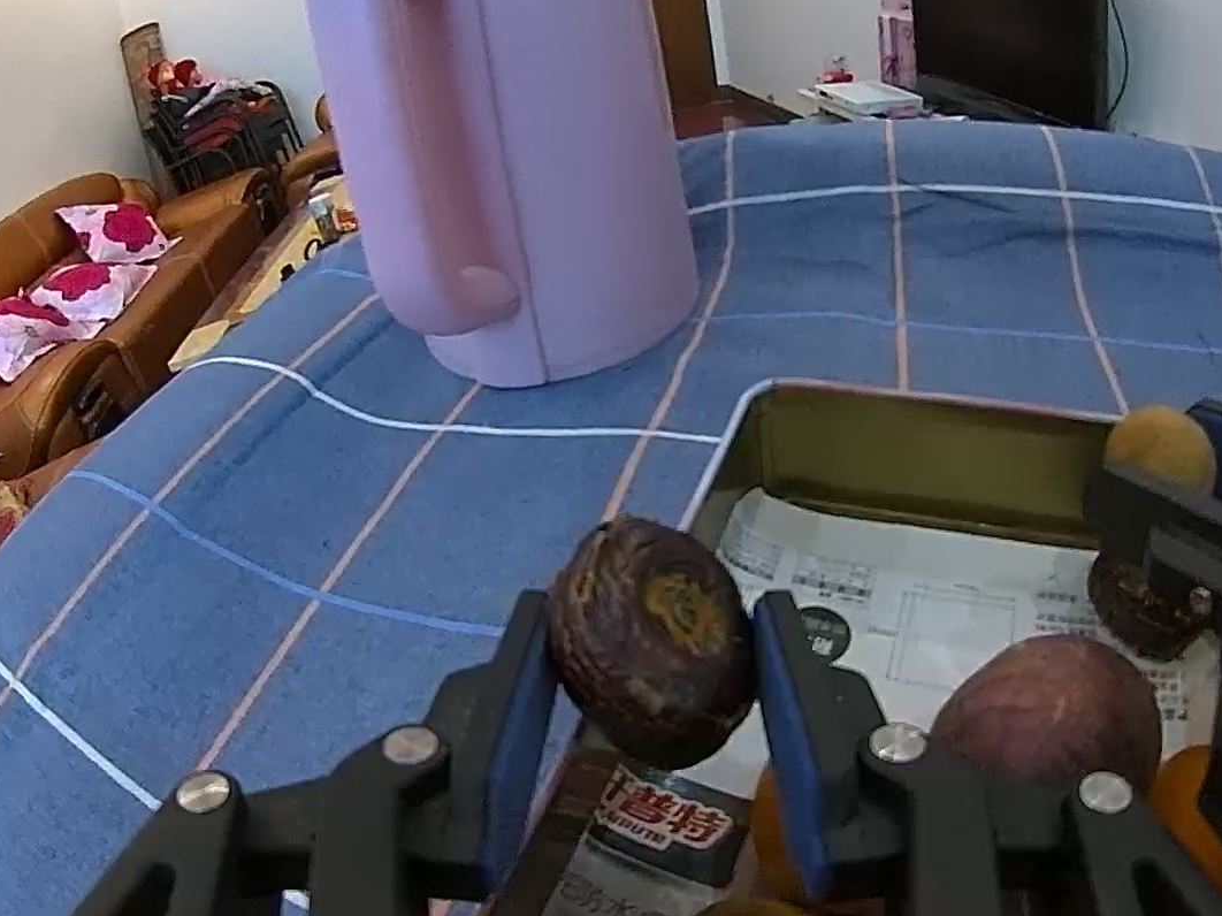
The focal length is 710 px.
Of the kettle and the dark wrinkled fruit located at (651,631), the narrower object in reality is the dark wrinkled fruit.
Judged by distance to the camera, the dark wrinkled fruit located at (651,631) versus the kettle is closer.
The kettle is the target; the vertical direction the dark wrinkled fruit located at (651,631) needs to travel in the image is up.
